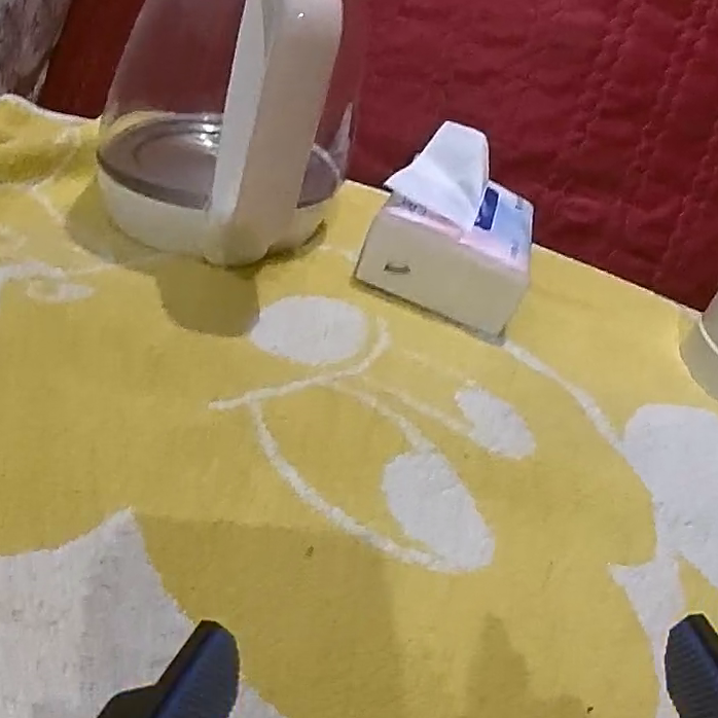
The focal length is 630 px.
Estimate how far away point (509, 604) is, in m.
0.227
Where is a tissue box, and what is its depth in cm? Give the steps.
Pixel: (455, 270)
Edges: (379, 212), (529, 275)
Apparent size = sqrt((529 - 379)**2 + (275 - 212)**2) = 163 px
Real size ~ 9.0 cm
Depth = focal length * real size / apparent size = 630 * 9.0 / 163 = 34.8 cm
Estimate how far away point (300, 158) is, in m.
0.250
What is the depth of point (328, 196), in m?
0.343
